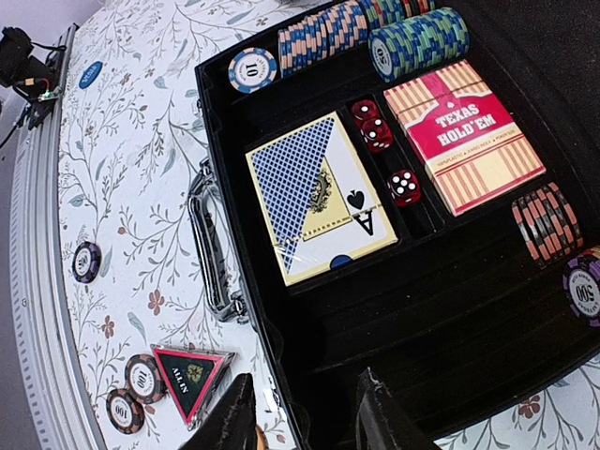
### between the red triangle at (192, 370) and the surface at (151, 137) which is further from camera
the surface at (151, 137)

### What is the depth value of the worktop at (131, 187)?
26.5 cm

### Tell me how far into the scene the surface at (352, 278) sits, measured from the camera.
17.0 cm

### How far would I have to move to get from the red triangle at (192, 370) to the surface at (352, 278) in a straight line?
12.2 cm

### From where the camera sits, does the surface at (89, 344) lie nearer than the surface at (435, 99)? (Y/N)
N

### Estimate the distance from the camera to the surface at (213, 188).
23.4 cm

